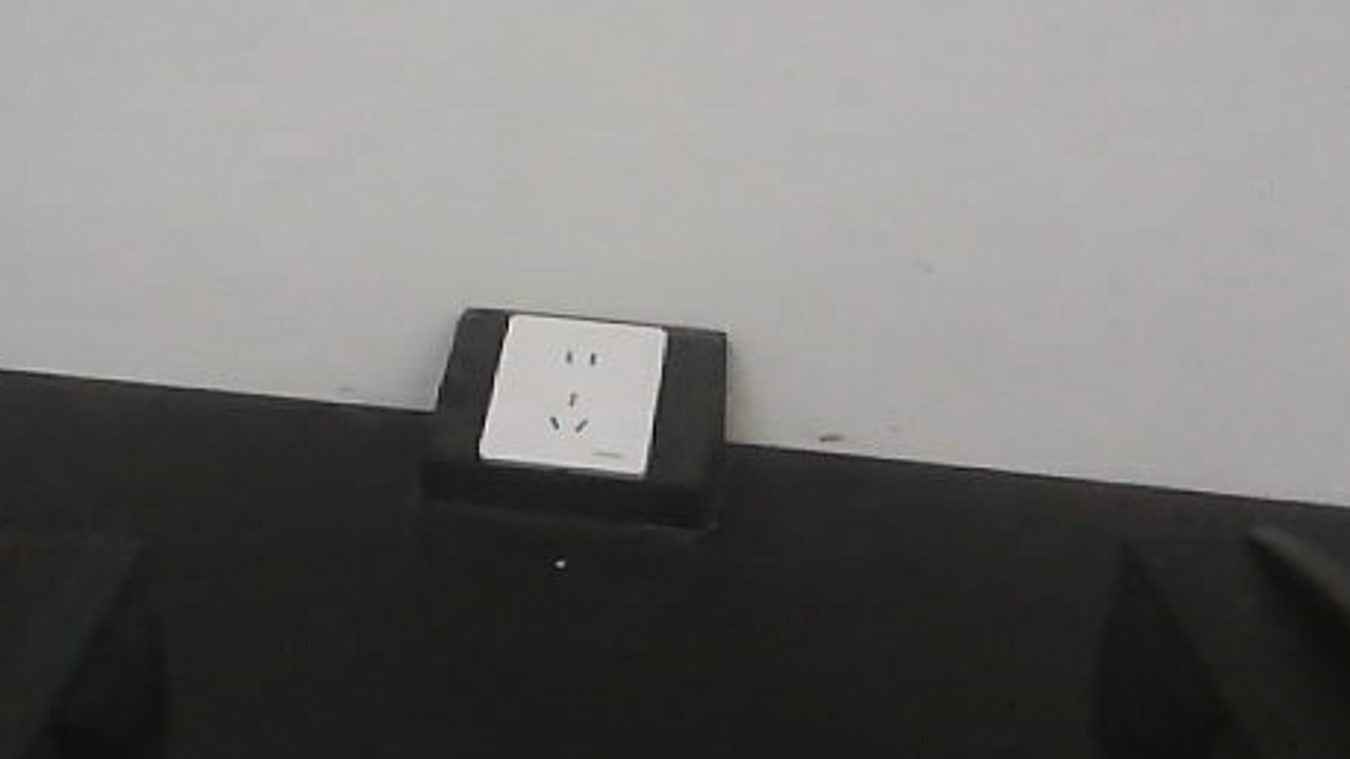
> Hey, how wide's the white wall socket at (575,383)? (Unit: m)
0.084 meters.
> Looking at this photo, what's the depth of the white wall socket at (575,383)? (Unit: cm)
75.5 centimeters.
